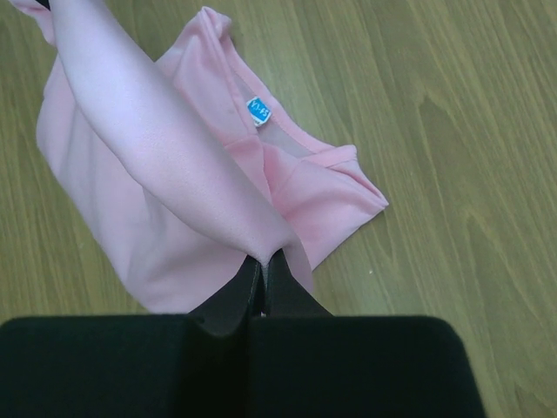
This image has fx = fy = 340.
**Question:** I'd like the distance from the camera to the spot at (325, 165). Roughly is fine. Answer in a sentence.
**Answer:** The spot at (325, 165) is at a depth of 278 mm.

**Question:** closest to cam between the spot at (519, 83) and the spot at (235, 171)? Answer in a sentence.
**Answer:** Between the spot at (519, 83) and the spot at (235, 171), the one closer to the camera is the spot at (235, 171).

**Question:** Tell me whether the spot at (360, 232) is closer to the camera than the spot at (149, 83). Yes or no?
**Answer:** No.

**Question:** What distance is there between the spot at (360, 232) and the spot at (122, 94)? Roughly is fine. Answer in a sentence.
**Answer:** The straight-line distance between the spot at (360, 232) and the spot at (122, 94) is 203 mm.

**Question:** Which has more distance from the camera: the spot at (122, 94) or the spot at (522, 344)? Answer in a sentence.
**Answer:** Of the spot at (522, 344) and the spot at (122, 94), the one with the larger depth is the spot at (522, 344).

**Question:** Not the pixel distance, the real one: how far is the spot at (149, 83) from the spot at (519, 83)? Roughly is fine. Answer in a sentence.
**Answer:** The distance of the spot at (149, 83) from the spot at (519, 83) is about 303 mm.

